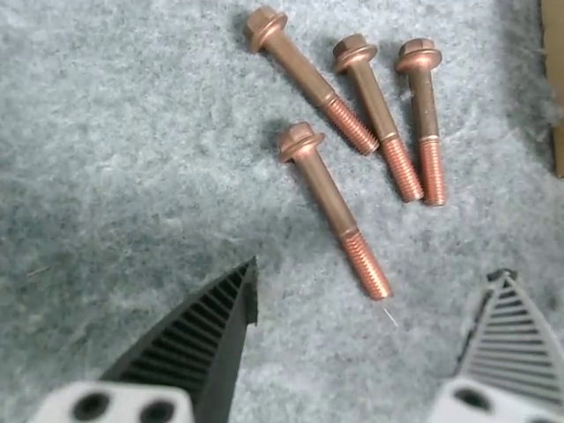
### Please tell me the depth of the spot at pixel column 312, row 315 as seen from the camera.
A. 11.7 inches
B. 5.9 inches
B.

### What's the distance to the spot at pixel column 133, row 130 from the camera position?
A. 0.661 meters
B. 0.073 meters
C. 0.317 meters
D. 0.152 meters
D.

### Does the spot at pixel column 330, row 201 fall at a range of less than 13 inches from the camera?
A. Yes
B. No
A.

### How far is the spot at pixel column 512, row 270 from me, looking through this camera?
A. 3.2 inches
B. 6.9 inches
B.

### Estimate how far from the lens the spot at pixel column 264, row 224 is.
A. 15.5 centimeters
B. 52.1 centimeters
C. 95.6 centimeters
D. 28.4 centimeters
A.

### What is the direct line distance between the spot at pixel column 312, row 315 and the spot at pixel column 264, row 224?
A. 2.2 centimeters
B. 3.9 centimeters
B.

